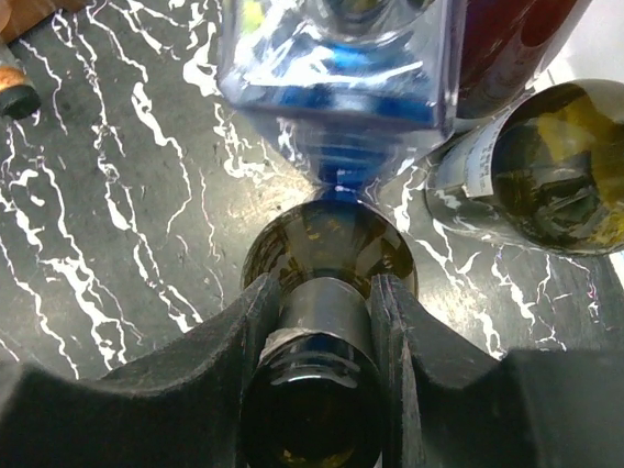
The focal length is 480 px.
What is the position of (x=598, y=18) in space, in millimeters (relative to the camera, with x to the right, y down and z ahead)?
(214, -161, 334)

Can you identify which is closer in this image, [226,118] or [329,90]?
[329,90]

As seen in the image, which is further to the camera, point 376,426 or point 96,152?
point 96,152

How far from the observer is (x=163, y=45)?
0.383 metres

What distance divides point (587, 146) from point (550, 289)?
0.241 metres

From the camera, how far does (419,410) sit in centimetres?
6.9

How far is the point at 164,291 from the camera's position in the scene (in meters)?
0.391

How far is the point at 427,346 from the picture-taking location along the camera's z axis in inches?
3.43

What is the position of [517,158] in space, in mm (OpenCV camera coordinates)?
(85, -31, 188)

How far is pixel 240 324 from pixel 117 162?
327mm

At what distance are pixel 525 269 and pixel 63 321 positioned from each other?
37.3 centimetres

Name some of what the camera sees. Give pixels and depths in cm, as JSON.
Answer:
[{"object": "red-brown bottle", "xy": [524, 26], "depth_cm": 17.7}, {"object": "green bottle", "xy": [568, 164], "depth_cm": 16.9}, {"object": "blue square bottle", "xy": [348, 60], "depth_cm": 10.0}]

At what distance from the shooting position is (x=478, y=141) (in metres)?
0.228

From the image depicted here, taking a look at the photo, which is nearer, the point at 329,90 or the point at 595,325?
the point at 329,90

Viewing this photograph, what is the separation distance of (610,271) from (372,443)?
14.09 inches

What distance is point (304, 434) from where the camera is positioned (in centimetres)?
9.6

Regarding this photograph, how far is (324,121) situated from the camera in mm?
110

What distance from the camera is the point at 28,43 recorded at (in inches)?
15.35
